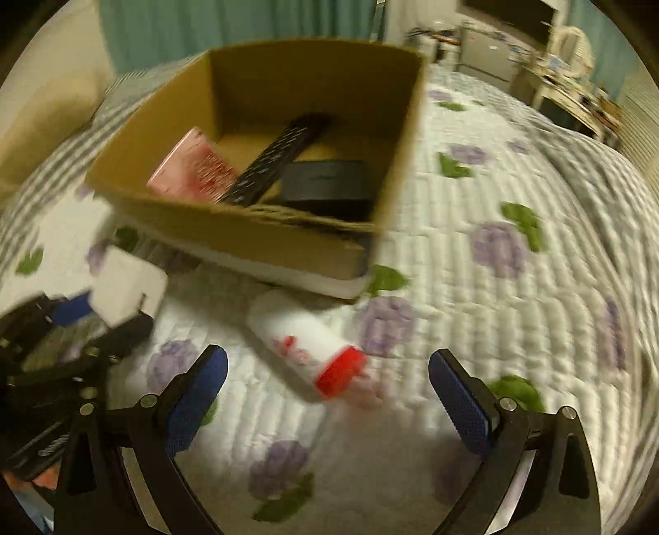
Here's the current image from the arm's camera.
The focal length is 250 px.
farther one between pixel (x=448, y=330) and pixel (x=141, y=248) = pixel (x=141, y=248)
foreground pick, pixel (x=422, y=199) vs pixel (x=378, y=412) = pixel (x=378, y=412)
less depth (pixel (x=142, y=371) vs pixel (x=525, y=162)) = pixel (x=142, y=371)
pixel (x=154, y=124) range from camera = 6.4 inches
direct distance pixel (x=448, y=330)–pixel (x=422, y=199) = 4.4 inches
